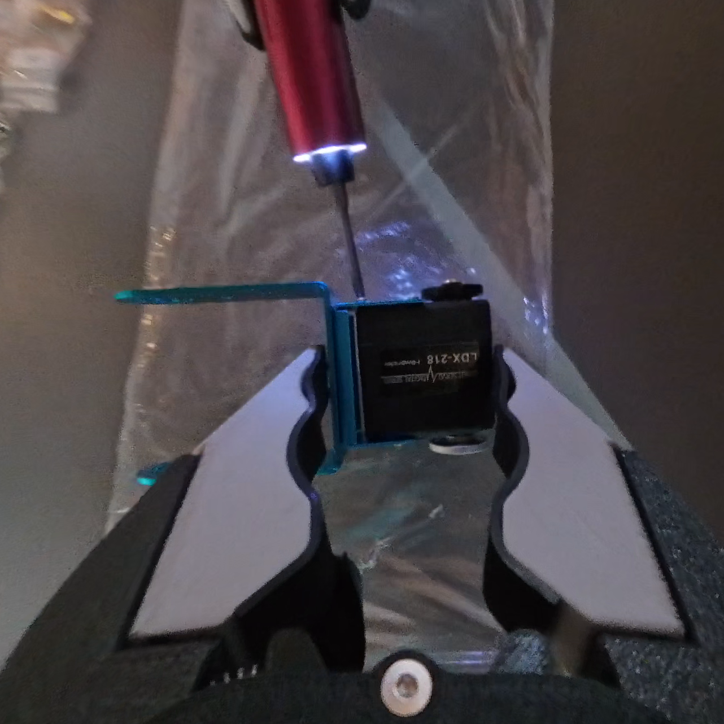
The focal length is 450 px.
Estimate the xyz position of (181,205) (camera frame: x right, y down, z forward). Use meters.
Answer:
(-0.080, -0.070, 0.223)

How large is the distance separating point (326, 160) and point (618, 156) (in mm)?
117

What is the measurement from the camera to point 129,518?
0.080 m

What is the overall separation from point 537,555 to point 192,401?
16.4 centimetres

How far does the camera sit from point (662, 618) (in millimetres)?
56

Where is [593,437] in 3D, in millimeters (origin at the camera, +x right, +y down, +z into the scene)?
(49, 16, 90)

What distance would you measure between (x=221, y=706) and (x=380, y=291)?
0.152m

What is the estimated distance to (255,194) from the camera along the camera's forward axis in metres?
0.212

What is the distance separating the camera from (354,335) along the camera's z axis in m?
0.138

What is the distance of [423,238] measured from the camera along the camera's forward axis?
0.184 m

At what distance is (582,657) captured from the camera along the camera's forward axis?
0.059m

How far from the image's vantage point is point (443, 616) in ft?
0.491

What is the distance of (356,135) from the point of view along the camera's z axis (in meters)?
0.120

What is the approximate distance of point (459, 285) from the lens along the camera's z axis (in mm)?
138

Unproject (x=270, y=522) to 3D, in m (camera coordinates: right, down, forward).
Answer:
(-0.015, 0.027, 0.077)
